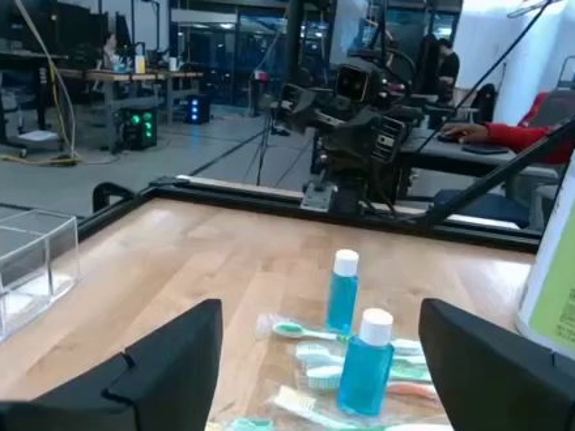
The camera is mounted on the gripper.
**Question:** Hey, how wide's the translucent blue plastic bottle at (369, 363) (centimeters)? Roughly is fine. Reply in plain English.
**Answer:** The span of the translucent blue plastic bottle at (369, 363) from edge to edge is 3 cm.

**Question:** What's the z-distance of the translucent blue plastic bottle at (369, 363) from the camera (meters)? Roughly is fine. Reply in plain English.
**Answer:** The camera sees the translucent blue plastic bottle at (369, 363) at a depth of 0.32 m.

